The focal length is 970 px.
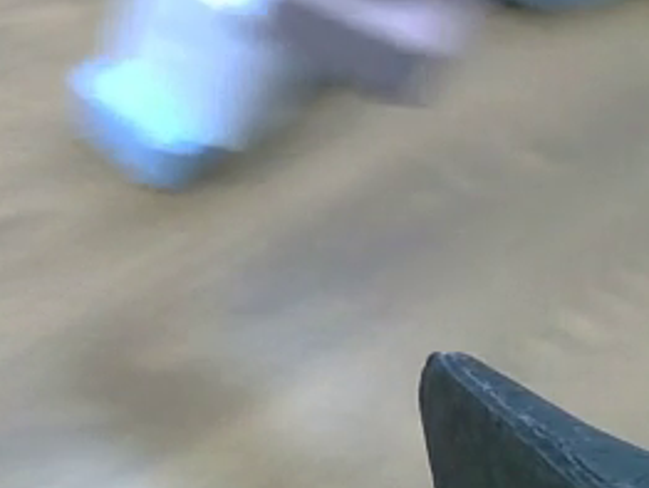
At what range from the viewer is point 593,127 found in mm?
443

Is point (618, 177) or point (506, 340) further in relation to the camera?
point (618, 177)

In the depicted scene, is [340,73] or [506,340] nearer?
[340,73]

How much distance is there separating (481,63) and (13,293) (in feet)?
0.775

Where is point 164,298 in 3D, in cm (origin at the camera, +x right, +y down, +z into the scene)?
(-5.4, 1.8, 32.4)

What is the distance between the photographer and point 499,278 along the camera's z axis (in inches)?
14.94

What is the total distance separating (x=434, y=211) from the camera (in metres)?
0.386

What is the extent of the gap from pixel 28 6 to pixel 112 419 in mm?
172

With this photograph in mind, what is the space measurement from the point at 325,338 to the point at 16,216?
114 millimetres

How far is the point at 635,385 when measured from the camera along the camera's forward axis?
37.6 centimetres

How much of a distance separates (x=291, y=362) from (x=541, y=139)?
16.6cm

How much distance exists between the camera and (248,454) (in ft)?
1.004

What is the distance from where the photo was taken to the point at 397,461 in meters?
0.324

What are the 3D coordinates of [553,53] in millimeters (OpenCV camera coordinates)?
(103, -87, 460)

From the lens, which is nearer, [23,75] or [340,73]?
[340,73]

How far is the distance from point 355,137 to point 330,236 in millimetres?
50

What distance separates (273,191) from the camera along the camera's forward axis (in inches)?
14.29

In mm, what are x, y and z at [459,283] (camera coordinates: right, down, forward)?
(49, 15, 372)

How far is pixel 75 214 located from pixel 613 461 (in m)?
0.255

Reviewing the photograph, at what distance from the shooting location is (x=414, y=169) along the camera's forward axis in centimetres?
39.4

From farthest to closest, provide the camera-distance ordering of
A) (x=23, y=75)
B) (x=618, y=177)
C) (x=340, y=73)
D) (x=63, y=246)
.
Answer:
(x=618, y=177) > (x=23, y=75) > (x=63, y=246) > (x=340, y=73)

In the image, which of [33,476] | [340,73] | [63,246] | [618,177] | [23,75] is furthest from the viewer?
[618,177]

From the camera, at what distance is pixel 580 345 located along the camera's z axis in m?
0.377
